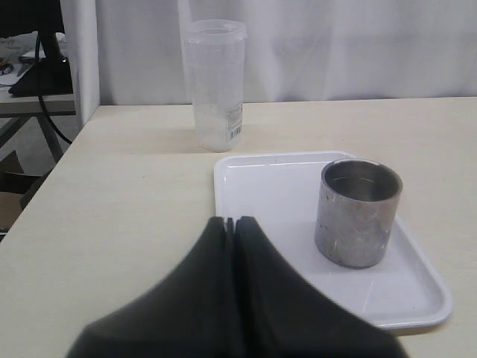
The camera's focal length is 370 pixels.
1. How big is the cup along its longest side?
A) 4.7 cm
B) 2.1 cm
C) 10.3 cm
C
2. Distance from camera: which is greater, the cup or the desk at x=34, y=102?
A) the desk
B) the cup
A
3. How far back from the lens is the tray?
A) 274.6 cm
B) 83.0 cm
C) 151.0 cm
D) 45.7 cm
D
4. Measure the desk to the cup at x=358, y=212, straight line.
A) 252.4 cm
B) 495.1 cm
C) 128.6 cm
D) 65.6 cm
D
